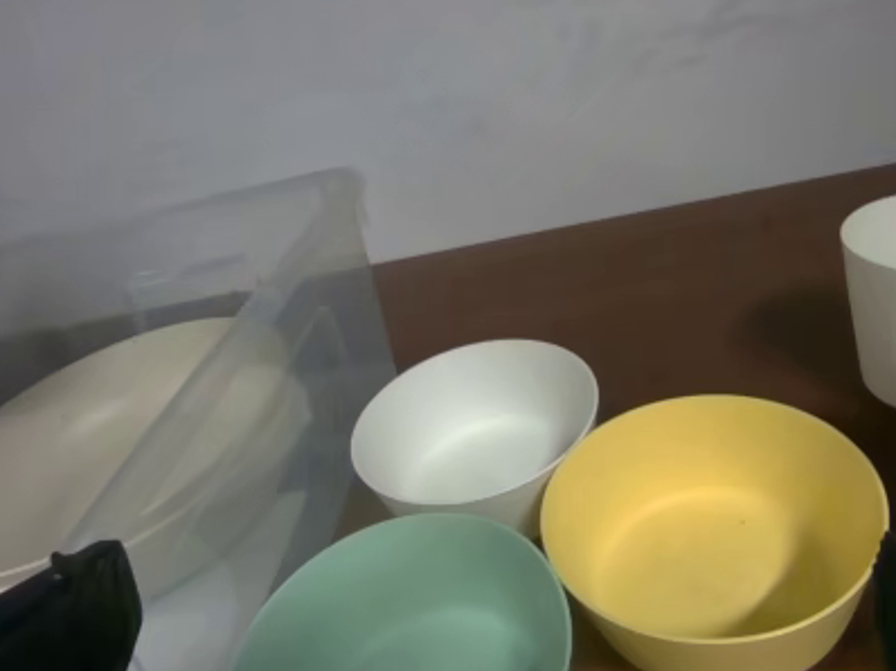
### Out of the white bowl at pixel (464, 431) and the green bowl at pixel (410, 631), which is farther from where the gripper's fingertips are?
the white bowl

### Would the yellow bowl at pixel (714, 505) have to shift to the right or to the left to be centred horizontally in the shot?
left

### in the photo, does the yellow bowl at pixel (714, 505) have to go down or up to get to the green bowl at pixel (410, 631)?
down

